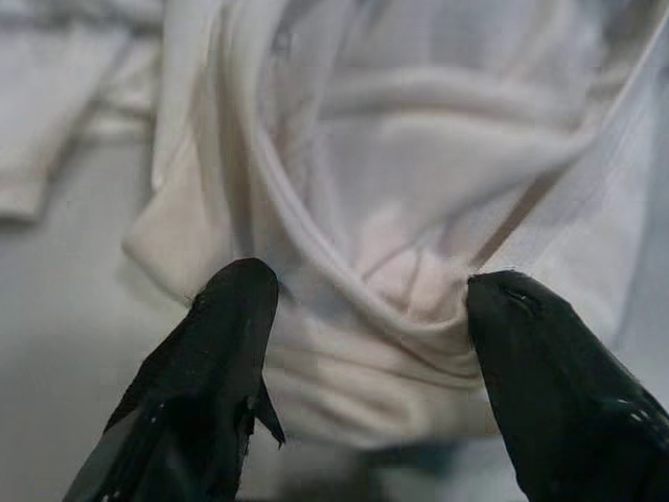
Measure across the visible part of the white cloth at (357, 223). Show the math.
Real span ≈ 14.6 cm
Edges: (136, 223), (643, 223)
Apparent span = 643 - 136 = 507 px
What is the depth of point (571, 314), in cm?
7.4
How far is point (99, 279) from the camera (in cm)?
12.7
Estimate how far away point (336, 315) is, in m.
0.103
